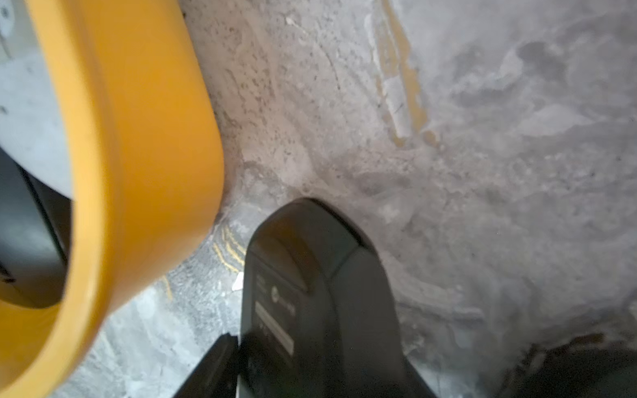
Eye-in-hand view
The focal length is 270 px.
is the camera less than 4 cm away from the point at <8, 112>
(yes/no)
no
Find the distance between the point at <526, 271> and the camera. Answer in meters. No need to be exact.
0.09 m
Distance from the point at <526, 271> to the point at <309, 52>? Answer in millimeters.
102 mm
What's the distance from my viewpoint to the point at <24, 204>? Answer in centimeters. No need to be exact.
9 cm
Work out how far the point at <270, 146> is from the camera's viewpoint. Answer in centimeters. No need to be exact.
10 cm
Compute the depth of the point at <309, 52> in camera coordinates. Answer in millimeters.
96 mm
